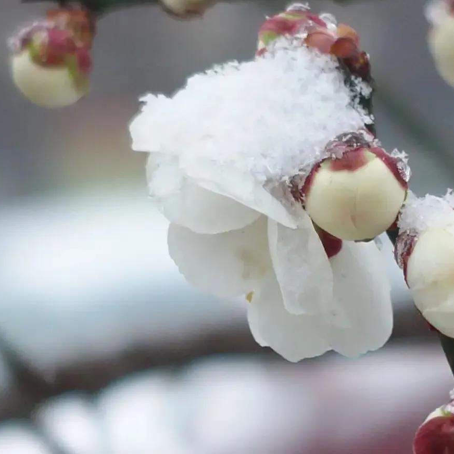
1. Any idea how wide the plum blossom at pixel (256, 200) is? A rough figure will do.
24 millimeters
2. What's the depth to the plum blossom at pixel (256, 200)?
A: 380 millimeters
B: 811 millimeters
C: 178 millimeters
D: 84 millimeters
D
